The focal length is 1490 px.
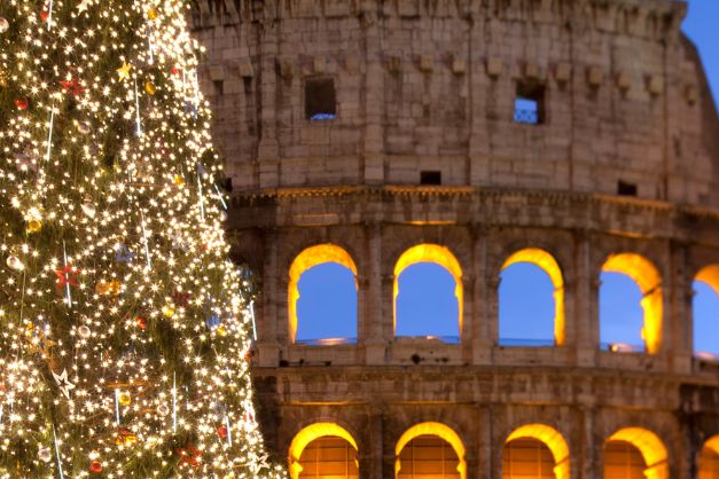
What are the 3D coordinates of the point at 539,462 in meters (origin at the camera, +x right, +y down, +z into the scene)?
(4.14, 5.14, 34.81)

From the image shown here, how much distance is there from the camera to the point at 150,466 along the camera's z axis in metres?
18.1

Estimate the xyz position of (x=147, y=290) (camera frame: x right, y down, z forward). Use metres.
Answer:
(-2.68, 0.65, 18.71)

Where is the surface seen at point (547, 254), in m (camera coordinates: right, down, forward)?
(4.31, 0.35, 34.61)

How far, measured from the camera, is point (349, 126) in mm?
34323

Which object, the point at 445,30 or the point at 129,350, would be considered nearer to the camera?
the point at 129,350

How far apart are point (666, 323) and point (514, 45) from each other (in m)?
7.38

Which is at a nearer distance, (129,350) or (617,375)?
(129,350)

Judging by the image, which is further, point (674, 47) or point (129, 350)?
point (674, 47)

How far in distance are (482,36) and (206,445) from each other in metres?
18.2

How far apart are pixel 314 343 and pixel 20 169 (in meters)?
16.0

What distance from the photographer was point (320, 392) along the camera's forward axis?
32801 mm

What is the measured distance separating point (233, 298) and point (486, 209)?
14.5 meters

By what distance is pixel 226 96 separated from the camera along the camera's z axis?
34.7 m

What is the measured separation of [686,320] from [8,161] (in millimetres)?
21015

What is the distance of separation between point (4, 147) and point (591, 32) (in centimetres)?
2031

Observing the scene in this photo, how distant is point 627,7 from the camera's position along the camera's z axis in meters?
35.9

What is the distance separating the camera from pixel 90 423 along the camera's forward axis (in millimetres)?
18419

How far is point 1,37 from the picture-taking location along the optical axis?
18595 mm

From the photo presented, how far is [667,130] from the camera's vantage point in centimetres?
3615

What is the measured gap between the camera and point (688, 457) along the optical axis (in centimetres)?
3430
